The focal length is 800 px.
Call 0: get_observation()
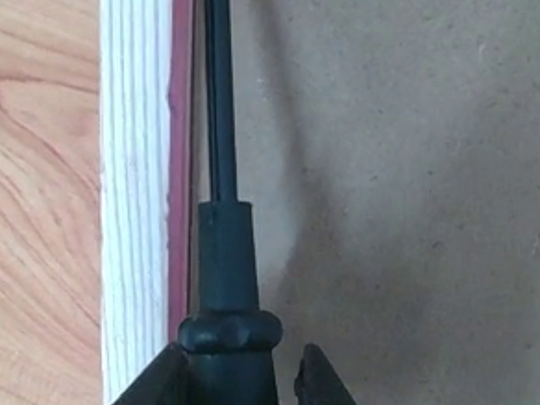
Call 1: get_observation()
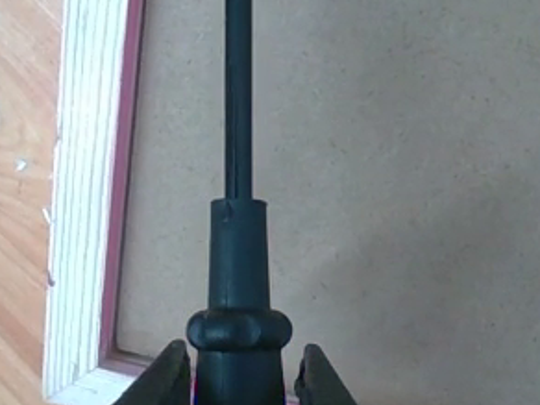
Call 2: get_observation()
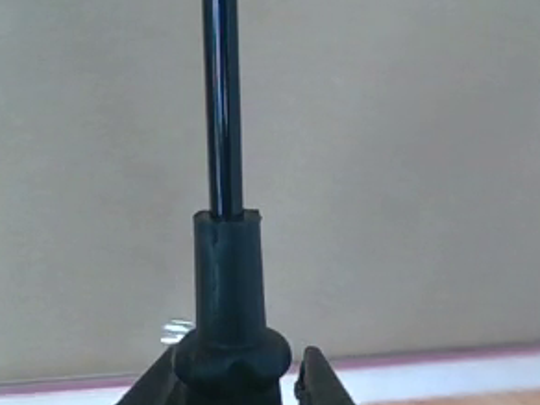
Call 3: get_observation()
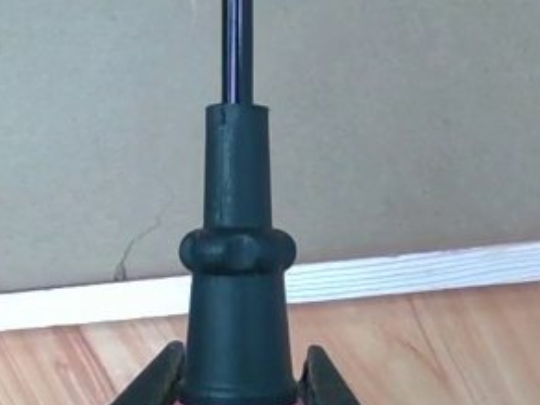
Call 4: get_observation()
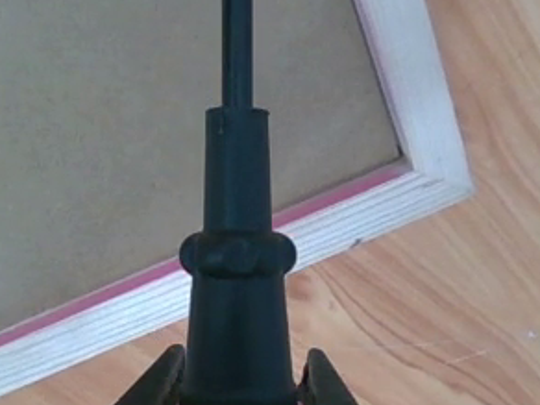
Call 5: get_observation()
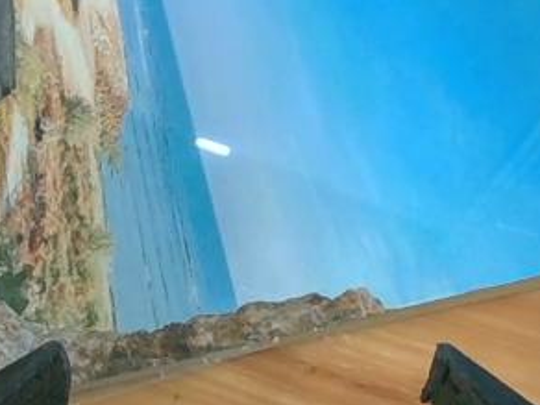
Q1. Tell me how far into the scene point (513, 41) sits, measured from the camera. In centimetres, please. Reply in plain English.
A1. I'd say 39.4 centimeters.

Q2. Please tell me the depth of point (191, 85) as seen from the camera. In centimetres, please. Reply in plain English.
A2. 36.7 centimeters from the camera.

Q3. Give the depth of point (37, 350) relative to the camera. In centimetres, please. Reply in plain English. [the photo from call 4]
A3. Depth: 21.3 centimeters.

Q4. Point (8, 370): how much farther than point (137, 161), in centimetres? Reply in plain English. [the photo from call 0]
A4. It's 2.8 centimeters farther away.

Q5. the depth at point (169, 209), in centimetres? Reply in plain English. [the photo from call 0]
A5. 15.9 centimeters, roughly.

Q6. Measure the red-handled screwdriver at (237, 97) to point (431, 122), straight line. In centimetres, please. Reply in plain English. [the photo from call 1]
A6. ~5.9 centimeters

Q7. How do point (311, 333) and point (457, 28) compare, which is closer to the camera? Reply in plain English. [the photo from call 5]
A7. Point (311, 333), by the look of it.

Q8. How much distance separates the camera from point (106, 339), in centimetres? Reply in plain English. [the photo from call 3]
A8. I'd estimate 32.0 centimeters.

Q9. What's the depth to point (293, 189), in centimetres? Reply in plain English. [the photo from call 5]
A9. 35.6 centimeters from the camera.

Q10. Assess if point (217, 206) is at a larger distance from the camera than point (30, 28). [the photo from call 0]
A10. Nope.

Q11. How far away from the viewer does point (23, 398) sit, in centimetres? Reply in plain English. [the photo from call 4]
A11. Approximately 23.6 centimeters.

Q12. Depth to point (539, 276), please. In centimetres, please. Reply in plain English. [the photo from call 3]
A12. Roughly 29.1 centimeters.

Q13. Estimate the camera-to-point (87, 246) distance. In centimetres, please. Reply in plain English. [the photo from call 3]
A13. Looks like 31.1 centimeters.

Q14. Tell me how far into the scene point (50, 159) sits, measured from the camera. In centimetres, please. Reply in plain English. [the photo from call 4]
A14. Roughly 19.5 centimeters.

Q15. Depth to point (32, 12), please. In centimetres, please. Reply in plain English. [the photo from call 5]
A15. 37.0 centimeters.

